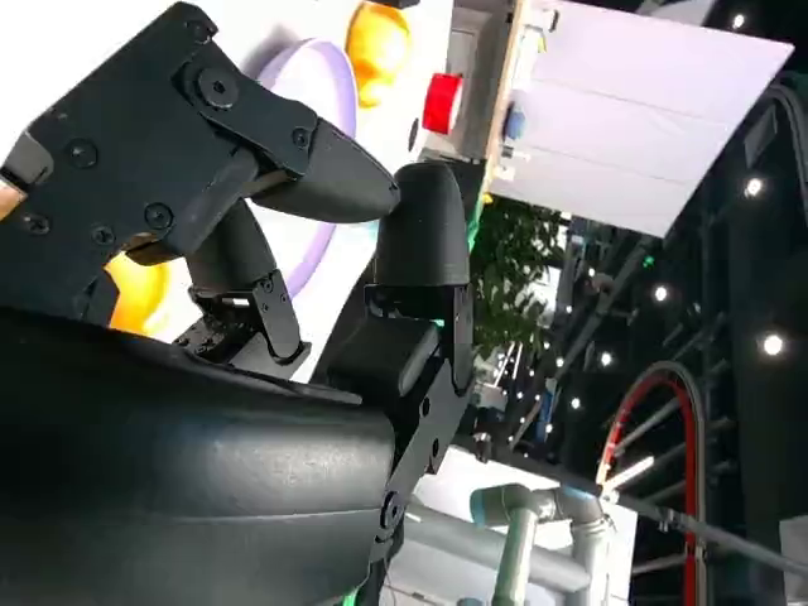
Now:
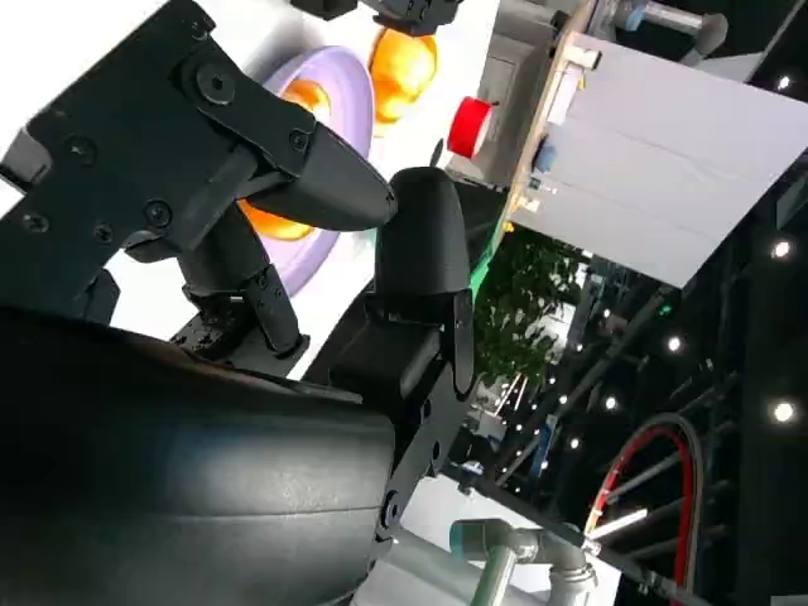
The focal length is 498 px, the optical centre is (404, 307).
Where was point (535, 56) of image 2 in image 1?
[493, 23]
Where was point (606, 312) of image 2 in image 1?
[591, 271]
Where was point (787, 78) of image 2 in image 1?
[741, 17]
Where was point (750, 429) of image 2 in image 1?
[742, 367]
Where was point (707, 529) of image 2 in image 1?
[713, 467]
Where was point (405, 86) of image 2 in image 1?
[382, 68]
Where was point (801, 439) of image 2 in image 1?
[792, 369]
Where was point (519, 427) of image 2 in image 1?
[520, 395]
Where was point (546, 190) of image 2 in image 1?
[519, 156]
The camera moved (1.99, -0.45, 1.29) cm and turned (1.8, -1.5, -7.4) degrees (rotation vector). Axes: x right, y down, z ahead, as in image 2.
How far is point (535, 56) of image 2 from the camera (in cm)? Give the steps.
In image 1: (493, 23)
Lens distortion: small
Without the rotation = (493, 23) rotated by (-1.8, 1.5, 7.4) degrees = (539, 56)
Shift in x = 539 - 535 = 4 px, too small to triangulate
Depth ≈ 219.8 cm
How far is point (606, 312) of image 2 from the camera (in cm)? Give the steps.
In image 1: (591, 271)
Lens distortion: small
Without the rotation = (591, 271) rotated by (-1.8, 1.5, 7.4) degrees = (608, 312)
Shift in x = 608 - 606 = 2 px, too small to triangulate
Depth ≈ 521.0 cm
